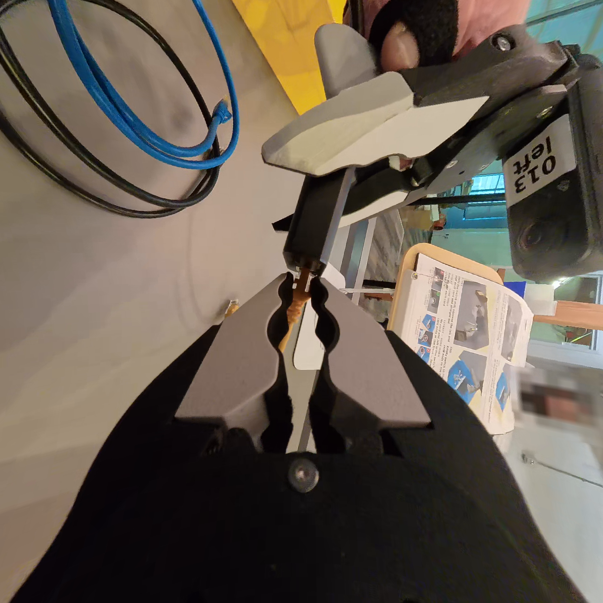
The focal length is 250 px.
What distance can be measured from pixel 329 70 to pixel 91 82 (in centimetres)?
13.9

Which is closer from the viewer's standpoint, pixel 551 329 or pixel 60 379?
pixel 60 379

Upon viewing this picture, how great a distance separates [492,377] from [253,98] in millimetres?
601

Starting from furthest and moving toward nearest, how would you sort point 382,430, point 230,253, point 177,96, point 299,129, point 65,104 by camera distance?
point 230,253 > point 177,96 > point 65,104 > point 299,129 > point 382,430

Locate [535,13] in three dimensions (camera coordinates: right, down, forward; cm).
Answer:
(342.1, -420.6, 369.7)

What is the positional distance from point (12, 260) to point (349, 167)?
0.211 meters

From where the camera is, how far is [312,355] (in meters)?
0.532

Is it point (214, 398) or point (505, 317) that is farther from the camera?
point (505, 317)

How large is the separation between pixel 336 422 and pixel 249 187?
1.039ft

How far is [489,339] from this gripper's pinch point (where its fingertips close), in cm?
49.5

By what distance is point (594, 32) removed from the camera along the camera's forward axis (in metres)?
3.728

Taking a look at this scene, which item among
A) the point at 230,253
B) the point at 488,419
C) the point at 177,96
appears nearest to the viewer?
the point at 177,96

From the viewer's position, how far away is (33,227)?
16.5cm

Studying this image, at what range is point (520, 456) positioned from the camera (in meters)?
3.465

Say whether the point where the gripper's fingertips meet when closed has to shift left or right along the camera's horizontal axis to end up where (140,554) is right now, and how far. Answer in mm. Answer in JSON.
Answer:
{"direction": "left", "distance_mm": 26}

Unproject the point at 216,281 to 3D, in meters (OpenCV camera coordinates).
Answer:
(-0.100, -0.023, 0.297)

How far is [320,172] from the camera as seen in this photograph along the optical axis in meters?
0.104

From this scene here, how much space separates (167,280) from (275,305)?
18.8 cm

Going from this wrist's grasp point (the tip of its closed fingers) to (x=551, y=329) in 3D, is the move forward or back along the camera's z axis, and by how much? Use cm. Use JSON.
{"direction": "forward", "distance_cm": 320.1}

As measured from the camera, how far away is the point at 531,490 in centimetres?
333.7

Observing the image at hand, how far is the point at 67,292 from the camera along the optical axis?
18.4 cm

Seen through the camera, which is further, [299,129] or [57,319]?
[57,319]

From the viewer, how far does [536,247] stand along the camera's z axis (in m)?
0.138

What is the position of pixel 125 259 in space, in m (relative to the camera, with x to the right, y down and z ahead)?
(-0.148, -0.036, 0.213)

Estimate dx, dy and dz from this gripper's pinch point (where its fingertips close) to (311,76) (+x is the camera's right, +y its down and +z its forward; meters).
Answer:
(0.012, -0.263, 0.160)

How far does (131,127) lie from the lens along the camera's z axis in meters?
0.164

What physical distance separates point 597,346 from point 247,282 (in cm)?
437.3
